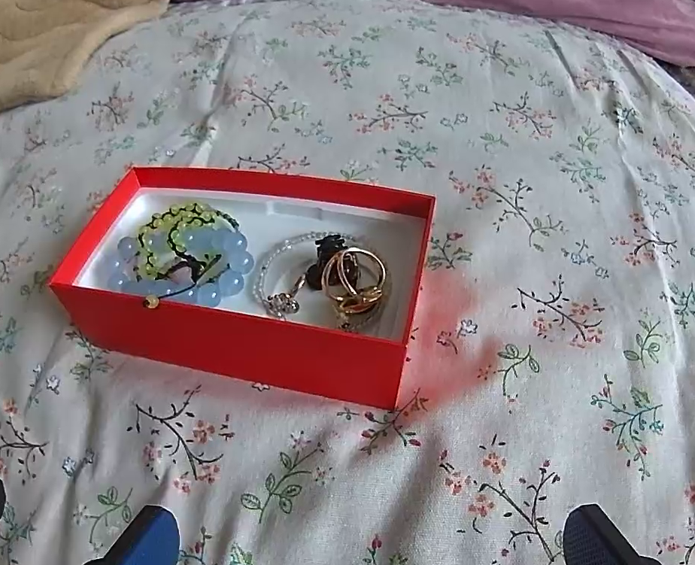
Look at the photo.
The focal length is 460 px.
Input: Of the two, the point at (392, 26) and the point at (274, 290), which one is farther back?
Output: point at (392, 26)
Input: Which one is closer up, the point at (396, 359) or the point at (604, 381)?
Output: point at (396, 359)
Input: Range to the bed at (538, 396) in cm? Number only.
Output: 20.8
